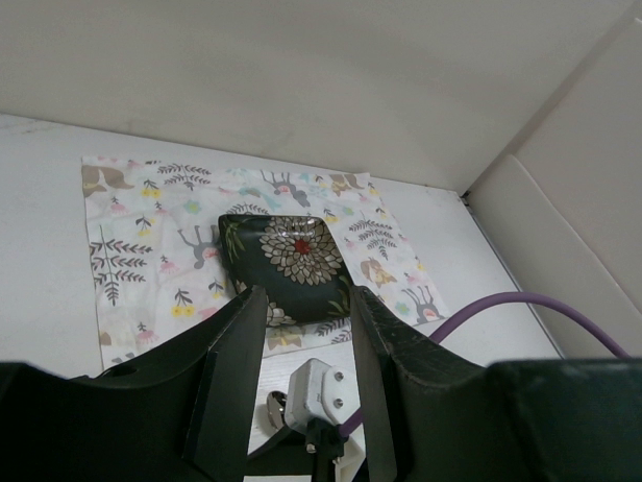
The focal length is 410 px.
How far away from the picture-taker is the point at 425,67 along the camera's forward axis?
73.0 cm

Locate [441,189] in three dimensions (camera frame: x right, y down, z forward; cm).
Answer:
(30.1, -12.9, 102.0)

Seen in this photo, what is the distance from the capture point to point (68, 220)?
51.3 centimetres

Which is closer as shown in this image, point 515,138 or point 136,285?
point 136,285

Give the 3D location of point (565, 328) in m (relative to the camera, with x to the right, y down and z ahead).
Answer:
(0.510, 0.182, 0.840)

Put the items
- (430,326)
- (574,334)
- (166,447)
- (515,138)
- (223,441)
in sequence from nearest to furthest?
(166,447) → (223,441) → (430,326) → (574,334) → (515,138)

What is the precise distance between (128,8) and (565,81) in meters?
0.835

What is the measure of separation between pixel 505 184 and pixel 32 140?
3.132 feet

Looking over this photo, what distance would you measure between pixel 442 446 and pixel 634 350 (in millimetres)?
909

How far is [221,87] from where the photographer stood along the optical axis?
0.645 metres

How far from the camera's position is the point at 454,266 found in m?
0.829

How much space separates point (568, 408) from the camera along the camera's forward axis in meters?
0.031

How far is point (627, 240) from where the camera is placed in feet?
2.489

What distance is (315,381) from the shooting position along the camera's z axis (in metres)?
0.244

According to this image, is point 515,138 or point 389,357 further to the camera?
point 515,138

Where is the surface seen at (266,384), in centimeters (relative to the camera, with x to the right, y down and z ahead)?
(-6.7, 17.4, 49.2)

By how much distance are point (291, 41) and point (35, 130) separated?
39.2cm

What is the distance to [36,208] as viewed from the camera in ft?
1.656

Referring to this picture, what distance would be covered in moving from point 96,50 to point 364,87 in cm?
41.8

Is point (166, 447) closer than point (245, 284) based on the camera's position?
Yes

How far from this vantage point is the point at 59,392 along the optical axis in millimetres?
39

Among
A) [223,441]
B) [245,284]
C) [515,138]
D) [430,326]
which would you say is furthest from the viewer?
[515,138]

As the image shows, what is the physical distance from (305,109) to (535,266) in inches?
24.25
